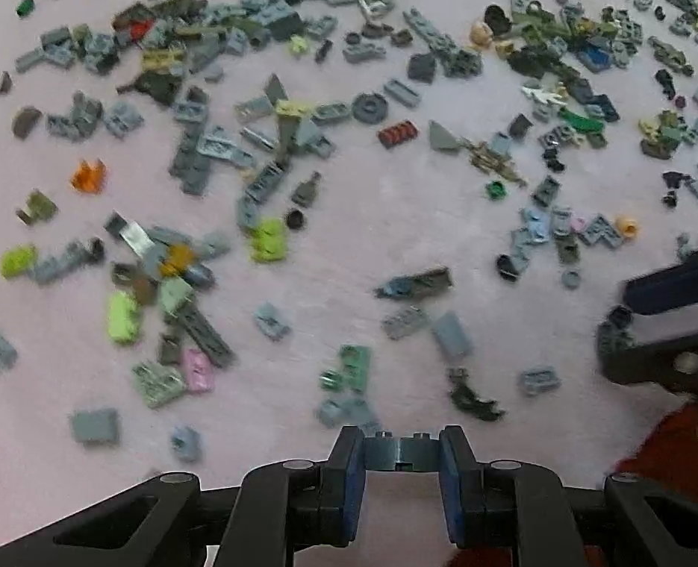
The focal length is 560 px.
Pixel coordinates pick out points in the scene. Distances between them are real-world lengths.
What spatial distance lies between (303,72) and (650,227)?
0.181 meters

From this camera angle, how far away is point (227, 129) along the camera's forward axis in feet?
0.766

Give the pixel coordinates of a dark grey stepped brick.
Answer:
(402, 453)

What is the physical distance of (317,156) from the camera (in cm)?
23.3

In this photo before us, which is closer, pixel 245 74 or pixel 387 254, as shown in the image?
pixel 387 254

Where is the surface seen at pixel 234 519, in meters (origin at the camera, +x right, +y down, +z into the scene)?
(-0.019, 0.037, 0.081)

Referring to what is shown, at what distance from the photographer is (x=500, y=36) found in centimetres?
27.2

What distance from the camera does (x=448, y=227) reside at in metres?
0.226

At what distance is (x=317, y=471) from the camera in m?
0.107

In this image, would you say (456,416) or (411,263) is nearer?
(456,416)

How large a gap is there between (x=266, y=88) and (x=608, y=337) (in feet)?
0.612

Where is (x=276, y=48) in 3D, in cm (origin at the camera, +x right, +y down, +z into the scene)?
(-3.7, -11.5, 25.5)

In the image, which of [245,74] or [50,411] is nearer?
[50,411]

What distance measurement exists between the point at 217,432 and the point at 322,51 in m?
0.178

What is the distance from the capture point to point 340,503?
9.8cm

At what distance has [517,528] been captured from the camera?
0.078m

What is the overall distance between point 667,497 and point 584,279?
0.157m

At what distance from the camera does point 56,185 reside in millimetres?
222
